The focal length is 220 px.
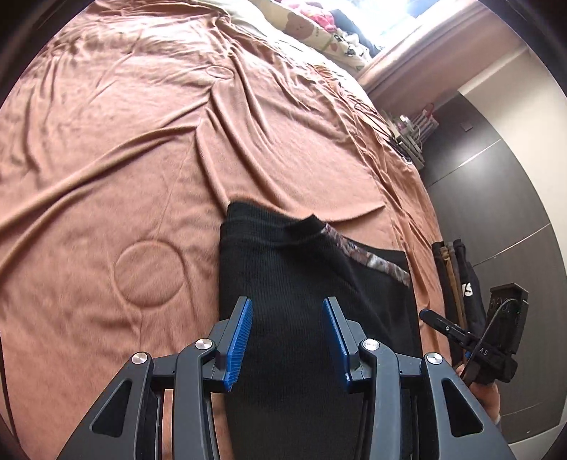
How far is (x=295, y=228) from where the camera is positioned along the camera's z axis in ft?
0.701

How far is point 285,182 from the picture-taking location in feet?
0.935

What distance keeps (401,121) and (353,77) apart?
18.53 inches

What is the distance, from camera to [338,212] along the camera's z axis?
324 mm

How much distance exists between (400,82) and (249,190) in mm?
1680

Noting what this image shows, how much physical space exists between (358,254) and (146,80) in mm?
399

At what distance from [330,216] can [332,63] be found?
128.8 centimetres

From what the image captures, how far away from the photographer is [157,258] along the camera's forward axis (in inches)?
6.02

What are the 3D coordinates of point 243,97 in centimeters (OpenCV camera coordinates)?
(-6.9, -23.3, 32.9)

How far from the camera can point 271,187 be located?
0.258 m

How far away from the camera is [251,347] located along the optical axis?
0.471 ft

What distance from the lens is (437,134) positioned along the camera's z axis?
1396 millimetres

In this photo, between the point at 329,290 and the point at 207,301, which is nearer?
the point at 207,301

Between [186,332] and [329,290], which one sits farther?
[329,290]

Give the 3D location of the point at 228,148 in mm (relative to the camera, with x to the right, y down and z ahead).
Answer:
(-69, -102, 256)

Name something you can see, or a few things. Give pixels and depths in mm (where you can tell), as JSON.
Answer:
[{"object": "brown bed cover", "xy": [140, 157], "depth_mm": 181}, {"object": "small black ribbed garment", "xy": [294, 282], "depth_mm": 190}, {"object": "patterned trim band", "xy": [370, 259]}, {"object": "dark wardrobe", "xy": [499, 196]}]

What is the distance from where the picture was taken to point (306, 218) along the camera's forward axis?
0.711 feet

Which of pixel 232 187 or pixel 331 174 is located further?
pixel 331 174
